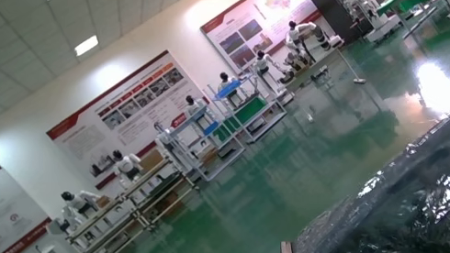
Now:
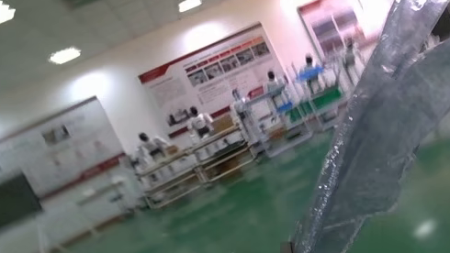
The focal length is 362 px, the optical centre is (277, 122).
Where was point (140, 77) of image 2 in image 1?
[49, 133]
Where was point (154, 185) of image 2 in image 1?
[92, 243]
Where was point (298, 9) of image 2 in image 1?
[202, 29]
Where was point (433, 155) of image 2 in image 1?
[357, 140]
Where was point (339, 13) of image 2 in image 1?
[242, 25]
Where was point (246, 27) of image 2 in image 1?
[153, 58]
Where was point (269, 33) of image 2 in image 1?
[178, 58]
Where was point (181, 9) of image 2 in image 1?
[78, 53]
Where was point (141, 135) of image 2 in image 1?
[64, 194]
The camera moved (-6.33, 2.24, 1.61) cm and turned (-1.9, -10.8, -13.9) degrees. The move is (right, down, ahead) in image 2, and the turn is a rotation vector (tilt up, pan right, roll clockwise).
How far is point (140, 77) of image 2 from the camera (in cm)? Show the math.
Match in image 1: (49, 133)
Lens distortion: small
With the camera's turn undone = (49, 133) rotated by (1.9, 10.8, 13.9) degrees = (139, 78)
Shift in x = 139 − 140 = -1 px, too small to triangulate
Depth ≈ 772.5 cm
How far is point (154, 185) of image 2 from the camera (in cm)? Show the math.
Match in image 1: (92, 243)
Lens distortion: small
With the camera's turn undone = (92, 243) rotated by (1.9, 10.8, 13.9) degrees = (152, 185)
Shift in x = 152 − 154 = -2 px, too small to triangulate
Depth ≈ 726.6 cm
